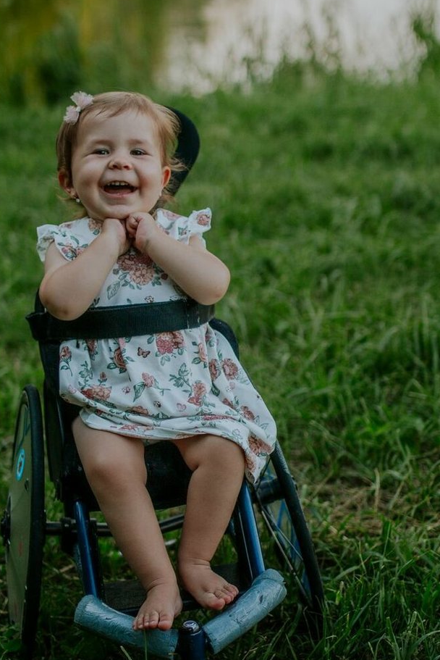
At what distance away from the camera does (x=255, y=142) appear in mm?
5749

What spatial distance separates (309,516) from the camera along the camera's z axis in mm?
2517

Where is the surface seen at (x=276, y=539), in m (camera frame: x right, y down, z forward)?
(0.13, 0.48, 2.14)

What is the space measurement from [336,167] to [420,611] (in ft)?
11.5

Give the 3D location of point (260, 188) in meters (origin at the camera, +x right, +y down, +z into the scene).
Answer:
(0.21, -0.73, 4.80)

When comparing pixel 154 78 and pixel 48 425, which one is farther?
pixel 154 78

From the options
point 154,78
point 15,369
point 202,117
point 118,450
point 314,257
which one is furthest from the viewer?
point 154,78

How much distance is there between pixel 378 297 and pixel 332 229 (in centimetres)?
79

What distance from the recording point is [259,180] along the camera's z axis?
499 centimetres

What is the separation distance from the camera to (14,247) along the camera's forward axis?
14.0ft

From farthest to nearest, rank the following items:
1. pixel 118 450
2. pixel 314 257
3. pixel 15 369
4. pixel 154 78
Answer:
pixel 154 78, pixel 314 257, pixel 15 369, pixel 118 450

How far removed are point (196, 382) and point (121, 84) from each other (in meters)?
5.69

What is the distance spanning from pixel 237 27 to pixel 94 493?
1072 cm

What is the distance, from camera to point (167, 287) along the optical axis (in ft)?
6.60

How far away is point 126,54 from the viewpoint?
26.0ft

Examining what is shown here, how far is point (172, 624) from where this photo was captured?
187 centimetres

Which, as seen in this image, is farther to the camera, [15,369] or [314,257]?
[314,257]

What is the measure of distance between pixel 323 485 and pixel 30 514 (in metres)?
1.04

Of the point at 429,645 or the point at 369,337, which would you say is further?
the point at 369,337

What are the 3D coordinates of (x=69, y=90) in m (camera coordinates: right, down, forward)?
(-1.21, -1.93, 7.37)

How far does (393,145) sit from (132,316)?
3702mm

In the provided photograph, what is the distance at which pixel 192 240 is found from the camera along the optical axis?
206 cm

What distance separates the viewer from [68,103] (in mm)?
7048
